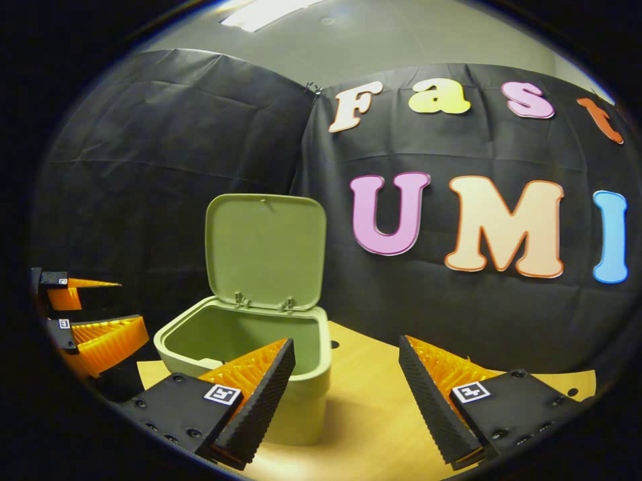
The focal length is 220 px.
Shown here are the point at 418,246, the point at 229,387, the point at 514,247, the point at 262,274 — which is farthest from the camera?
the point at 418,246

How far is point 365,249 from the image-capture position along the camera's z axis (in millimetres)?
727

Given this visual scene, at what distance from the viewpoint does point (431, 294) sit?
55.0cm

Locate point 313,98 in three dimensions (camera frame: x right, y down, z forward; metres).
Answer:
(-0.071, -0.999, 1.093)

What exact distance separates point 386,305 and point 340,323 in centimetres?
22.4

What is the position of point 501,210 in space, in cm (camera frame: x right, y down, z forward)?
(45.8, -10.6, 42.5)

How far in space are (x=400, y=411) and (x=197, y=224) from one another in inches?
43.75

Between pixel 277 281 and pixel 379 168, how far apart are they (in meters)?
0.59

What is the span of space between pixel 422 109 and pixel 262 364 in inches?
34.61

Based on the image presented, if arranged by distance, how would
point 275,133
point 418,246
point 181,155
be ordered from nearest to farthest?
point 418,246
point 181,155
point 275,133

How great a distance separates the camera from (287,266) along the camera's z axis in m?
0.32

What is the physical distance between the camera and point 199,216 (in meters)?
0.94

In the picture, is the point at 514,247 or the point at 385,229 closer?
the point at 514,247

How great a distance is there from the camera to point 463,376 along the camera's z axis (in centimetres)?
7.1

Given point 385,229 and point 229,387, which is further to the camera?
point 385,229

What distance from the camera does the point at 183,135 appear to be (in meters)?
0.79

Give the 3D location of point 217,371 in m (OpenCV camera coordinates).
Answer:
(-0.060, 0.078, 0.089)

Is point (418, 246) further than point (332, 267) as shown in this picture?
No

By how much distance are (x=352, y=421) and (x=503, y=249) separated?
57.4cm

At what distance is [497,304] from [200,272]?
47.62 inches

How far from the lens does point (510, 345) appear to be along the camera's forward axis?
0.35 metres

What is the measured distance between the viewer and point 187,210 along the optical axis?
896 millimetres

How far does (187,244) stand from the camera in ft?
3.03
